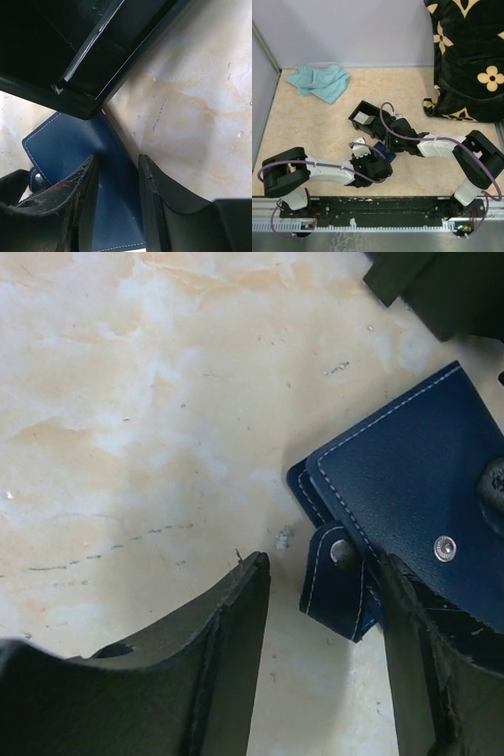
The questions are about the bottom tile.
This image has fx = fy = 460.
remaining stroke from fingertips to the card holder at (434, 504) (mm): 16
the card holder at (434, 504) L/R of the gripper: right
